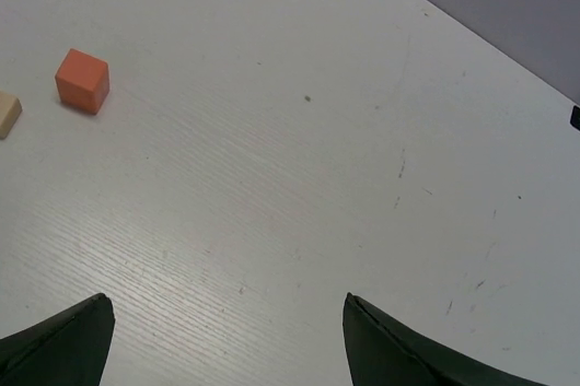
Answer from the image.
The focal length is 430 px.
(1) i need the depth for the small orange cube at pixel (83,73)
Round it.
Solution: About 32 centimeters from the camera.
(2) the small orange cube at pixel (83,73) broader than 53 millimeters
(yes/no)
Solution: no
